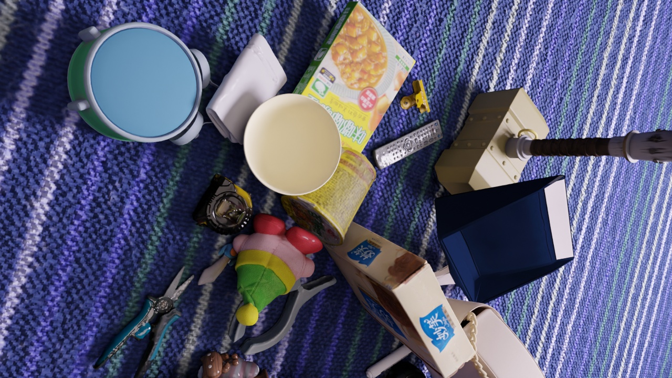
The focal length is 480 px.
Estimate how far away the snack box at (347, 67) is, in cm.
65.6
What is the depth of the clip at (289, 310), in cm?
64.8
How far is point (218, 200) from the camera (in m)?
0.576
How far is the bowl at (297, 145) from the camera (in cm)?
59.1
